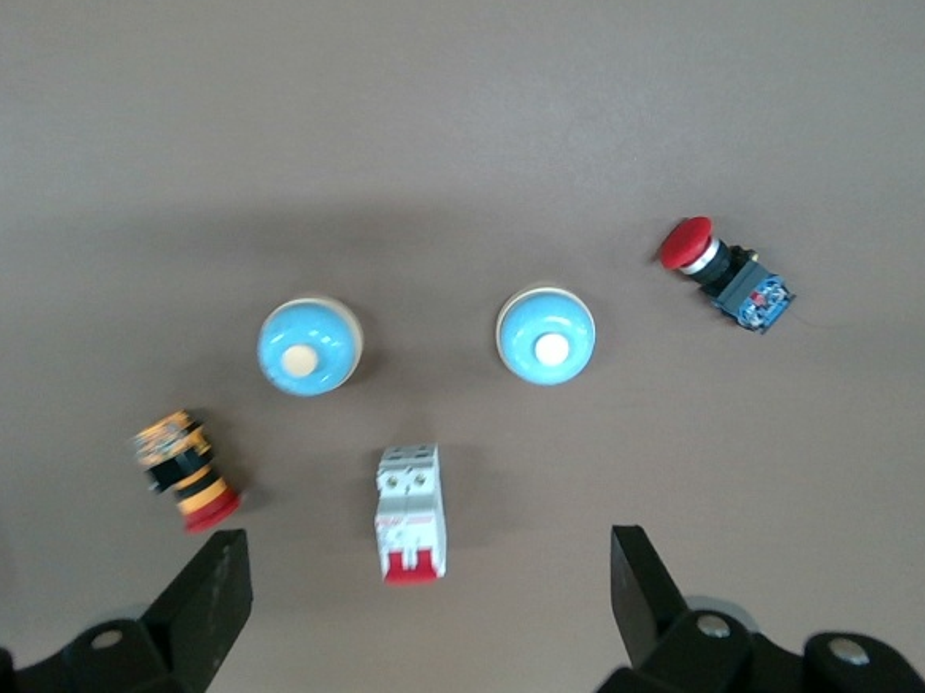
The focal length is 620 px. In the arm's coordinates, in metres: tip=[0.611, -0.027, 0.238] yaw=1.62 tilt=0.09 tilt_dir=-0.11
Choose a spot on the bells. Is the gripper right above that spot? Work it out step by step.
Bells: at (548, 335)
Spot straight below the gripper: (455, 327)
Gap right in the image: about 0.056 m
Gap up in the image: about 0.003 m
Image right, in the arm's axes = (cos(yaw), sin(yaw)) = (cos(1.62), sin(1.62)) = (-0.049, 0.999)
Image up, in the arm's axes = (-sin(yaw), cos(yaw)) = (-0.999, -0.049)
Move = gap right * image right + gap up * image up = 0.056 * (-0.049, 0.999) + 0.003 * (-0.999, -0.049) = (-0.006, 0.056) m
Goal = tip + move = (0.611, -0.027) + (-0.006, 0.056) = (0.605, 0.029) m
Length of the move = sqrt((-0.006)^2 + 0.056^2) = 0.056 m
Lined up (within 0.02 m)? 0.056 >= 0.02, so no
